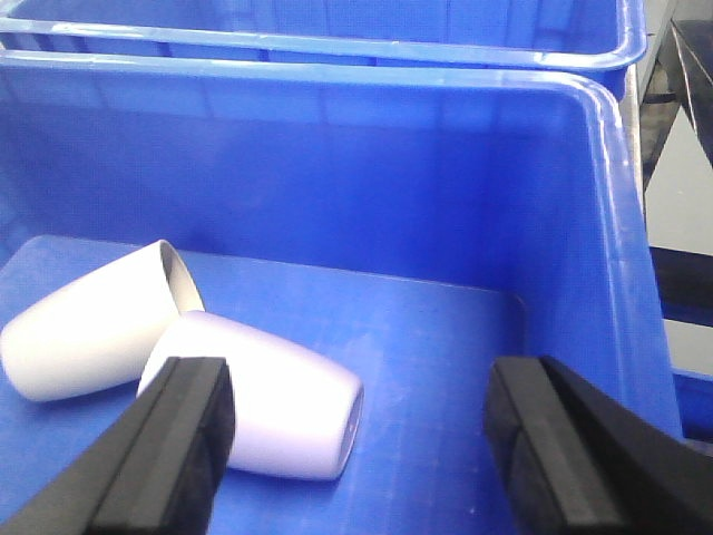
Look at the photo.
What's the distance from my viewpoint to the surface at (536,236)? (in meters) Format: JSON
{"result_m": 0.327}

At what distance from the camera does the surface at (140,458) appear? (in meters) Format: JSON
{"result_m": 0.081}

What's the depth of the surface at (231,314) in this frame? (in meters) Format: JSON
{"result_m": 0.388}

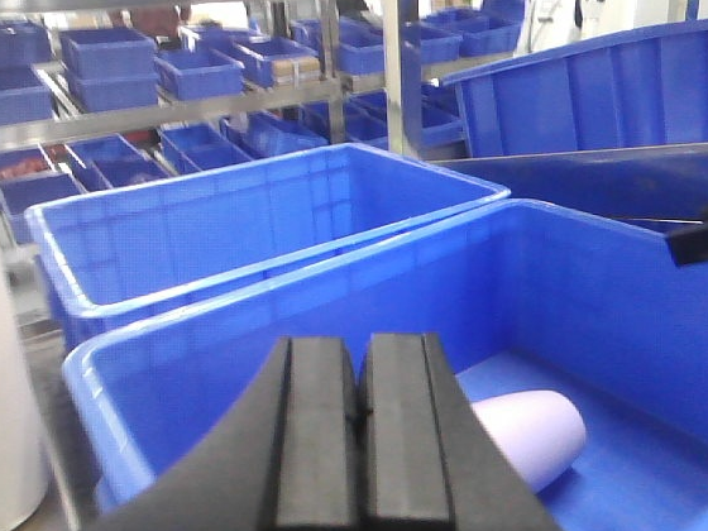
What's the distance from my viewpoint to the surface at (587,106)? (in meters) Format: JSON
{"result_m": 0.769}

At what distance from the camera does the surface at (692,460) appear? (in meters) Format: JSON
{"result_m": 0.491}

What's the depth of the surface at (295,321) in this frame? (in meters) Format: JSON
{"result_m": 0.477}

